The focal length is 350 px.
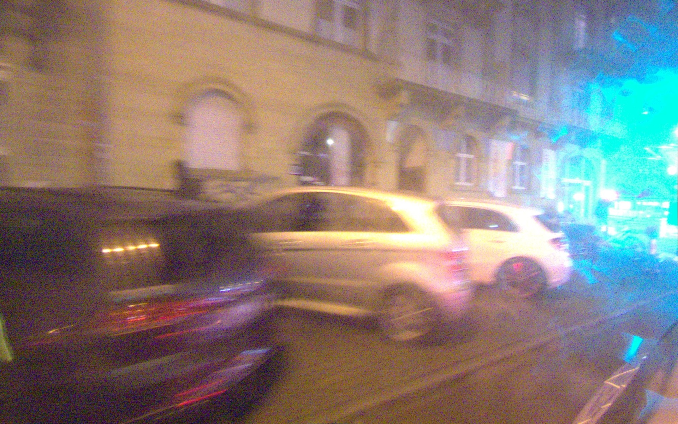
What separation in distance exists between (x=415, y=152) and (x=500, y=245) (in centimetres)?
780

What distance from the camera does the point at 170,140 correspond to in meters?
7.85

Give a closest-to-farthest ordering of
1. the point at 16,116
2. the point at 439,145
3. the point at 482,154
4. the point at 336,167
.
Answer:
the point at 16,116 → the point at 336,167 → the point at 439,145 → the point at 482,154

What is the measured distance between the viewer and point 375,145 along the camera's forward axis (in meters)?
10.9

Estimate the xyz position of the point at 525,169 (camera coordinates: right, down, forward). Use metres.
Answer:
(8.61, -1.69, 15.82)

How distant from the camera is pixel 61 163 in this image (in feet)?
22.5

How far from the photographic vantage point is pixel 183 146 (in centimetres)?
799

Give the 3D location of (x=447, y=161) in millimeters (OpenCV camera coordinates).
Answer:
(4048, -1595, 12523)

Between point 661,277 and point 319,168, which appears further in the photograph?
point 319,168

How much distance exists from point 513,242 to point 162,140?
7249 millimetres

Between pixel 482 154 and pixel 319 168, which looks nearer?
pixel 482 154

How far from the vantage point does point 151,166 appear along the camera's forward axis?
7.67 metres

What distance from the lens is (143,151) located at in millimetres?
7578

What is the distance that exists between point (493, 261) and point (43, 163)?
830 cm

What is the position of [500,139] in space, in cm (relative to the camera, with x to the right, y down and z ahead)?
(663, -263, 1402)

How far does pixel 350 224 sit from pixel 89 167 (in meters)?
6.03

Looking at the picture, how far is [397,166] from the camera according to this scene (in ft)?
44.0

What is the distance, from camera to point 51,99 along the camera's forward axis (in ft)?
22.1

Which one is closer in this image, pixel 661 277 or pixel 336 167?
pixel 661 277

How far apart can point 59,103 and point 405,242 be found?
725 centimetres

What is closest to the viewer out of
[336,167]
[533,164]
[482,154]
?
[336,167]

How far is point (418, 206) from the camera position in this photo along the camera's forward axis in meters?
3.72

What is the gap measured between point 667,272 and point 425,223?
7.29m
